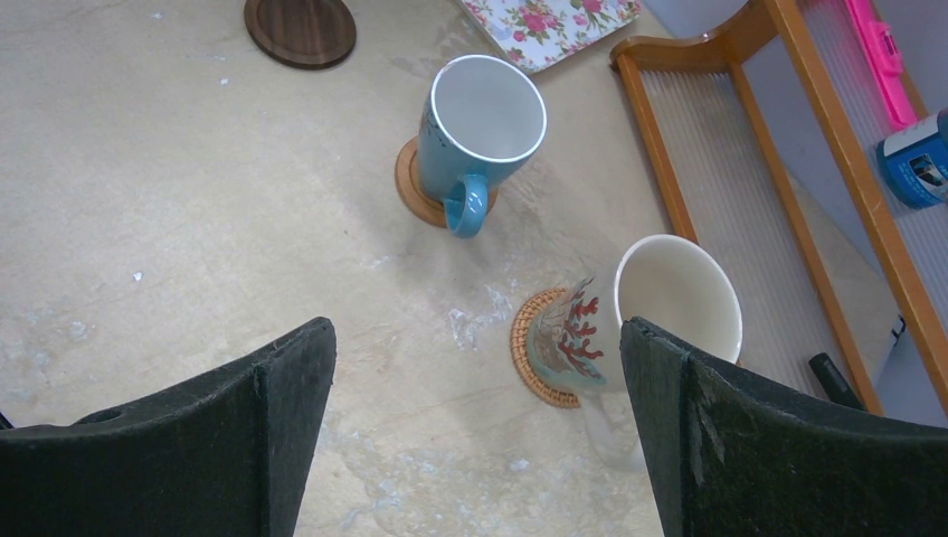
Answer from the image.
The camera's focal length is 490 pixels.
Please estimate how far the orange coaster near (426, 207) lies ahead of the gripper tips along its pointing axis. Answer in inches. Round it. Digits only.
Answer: 8
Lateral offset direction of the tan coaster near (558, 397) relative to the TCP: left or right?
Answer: right
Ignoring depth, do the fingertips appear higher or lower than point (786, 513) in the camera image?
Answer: higher
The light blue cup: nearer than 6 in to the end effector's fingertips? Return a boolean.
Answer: false
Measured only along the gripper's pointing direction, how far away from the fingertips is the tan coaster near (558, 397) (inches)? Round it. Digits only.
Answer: 3
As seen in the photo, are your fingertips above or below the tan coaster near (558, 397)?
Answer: above
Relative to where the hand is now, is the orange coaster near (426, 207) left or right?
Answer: left
